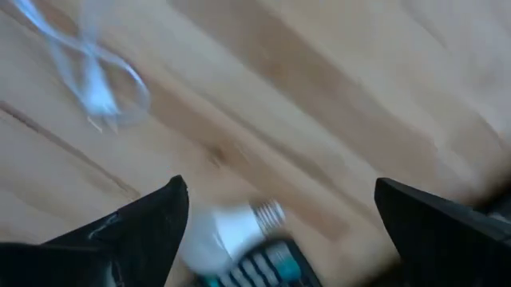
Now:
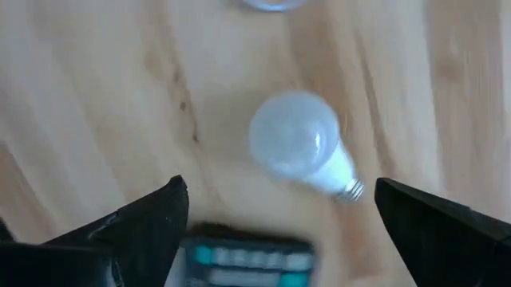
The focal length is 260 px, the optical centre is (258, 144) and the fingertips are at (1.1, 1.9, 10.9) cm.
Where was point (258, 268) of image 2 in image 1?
[256, 273]
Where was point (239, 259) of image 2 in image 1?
[239, 277]
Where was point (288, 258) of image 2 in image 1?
[269, 255]
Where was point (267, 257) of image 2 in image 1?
[255, 262]
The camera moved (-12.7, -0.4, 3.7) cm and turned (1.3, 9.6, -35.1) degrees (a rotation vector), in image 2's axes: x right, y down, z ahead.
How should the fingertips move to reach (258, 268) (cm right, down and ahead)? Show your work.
Match in image 1: (256, 273)
Lens distortion: small
Without the rotation = (256, 273) rotated by (-1.3, -9.6, 35.1) degrees = (134, 246)
Parallax in x = 134 − 258 = -124 px
Pixels from centre = 134 − 258 = -124 px
Depth = (focal length × move right − pixels from centre × move ahead) ÷ parallax = (260 × (-12.7) − (-124) × 3.7) ÷ (-124) = (-3302 − (-458.8)) ÷ (-124) = -2843.2 ÷ (-124) = 22.9 cm
Right of the camera = (x − centre x) × depth ÷ focal length = (258 − 258) × 22.9 ÷ 260 = 0.0 cm
Down from the camera = (y − centre y) × depth ÷ focal length = (268 − 144) × 22.9 ÷ 260 = 10.9 cm
Offset = (right, down, depth) − fingertips = (0.0, 10.9, 22.9) − (1.1, 1.9, 10.9) = (-1.1, 9.0, 12.0) cm
If I closed now, would that point be between the fingertips? no
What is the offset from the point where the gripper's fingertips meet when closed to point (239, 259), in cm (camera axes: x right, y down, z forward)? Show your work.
Match in image 1: (239, 277)
Lens distortion: small
Without the rotation = (239, 277) rotated by (-1.3, -9.6, 35.1) degrees = (116, 240)
Parallax in x = 116 − 239 = -123 px
Pixels from centre = 116 − 258 = -142 px
Depth = (focal length × move right − pixels from centre × move ahead) ÷ parallax = (260 × (-12.7) − (-142) × 3.7) ÷ (-123) = (-3302 − (-525.4)) ÷ (-123) = -2776.6 ÷ (-123) = 22.6 cm
Right of the camera = (x − centre x) × depth ÷ focal length = (239 − 258) × 22.6 ÷ 260 = -1.7 cm
Down from the camera = (y − centre y) × depth ÷ focal length = (259 − 144) × 22.6 ÷ 260 = 10.0 cm
Offset = (right, down, depth) − fingertips = (-1.7, 10.0, 22.6) − (1.1, 1.9, 10.9) = (-2.8, 8.1, 11.7) cm
If I closed now, would that point be between the fingertips? no
